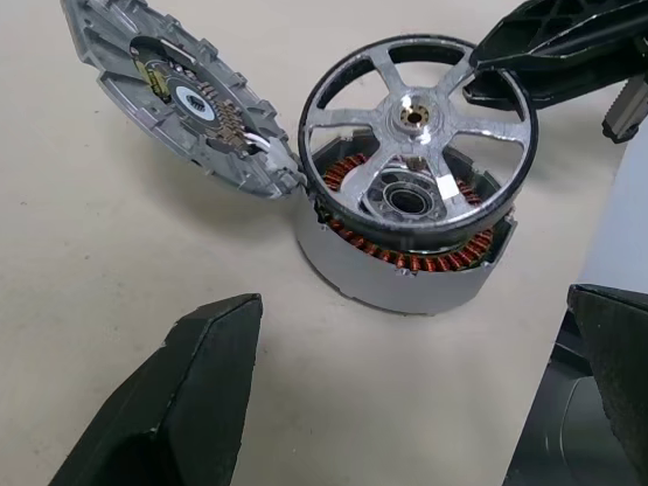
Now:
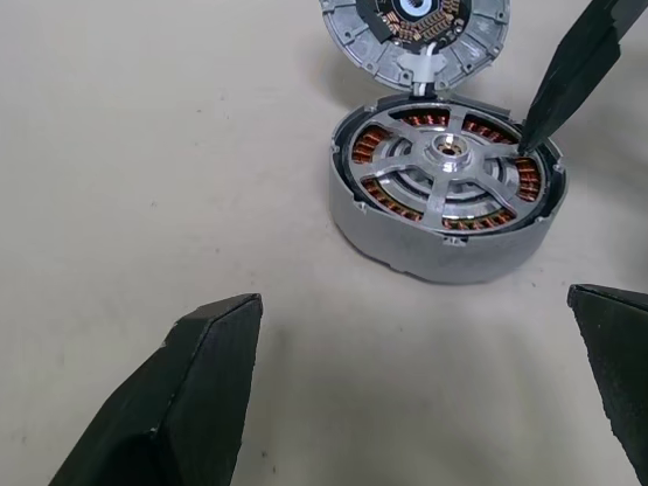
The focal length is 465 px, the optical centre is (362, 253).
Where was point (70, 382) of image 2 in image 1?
out of view
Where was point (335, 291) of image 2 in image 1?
hidden
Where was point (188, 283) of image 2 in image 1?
[74, 312]
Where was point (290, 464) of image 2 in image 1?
out of view
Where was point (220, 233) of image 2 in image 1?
[115, 260]
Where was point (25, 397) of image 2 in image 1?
out of view
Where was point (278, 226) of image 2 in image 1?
[178, 257]
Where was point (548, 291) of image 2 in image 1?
[433, 338]
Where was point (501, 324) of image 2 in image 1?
[386, 369]
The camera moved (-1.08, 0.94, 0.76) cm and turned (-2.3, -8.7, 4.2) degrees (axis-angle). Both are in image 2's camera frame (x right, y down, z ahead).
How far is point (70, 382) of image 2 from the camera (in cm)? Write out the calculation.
Same point in image 1: out of view, so can't triangulate
Estimated depth ~ 14.0 cm
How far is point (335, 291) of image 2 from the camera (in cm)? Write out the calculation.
Same point in image 1: hidden, so can't triangulate
Estimated depth ~ 16.7 cm
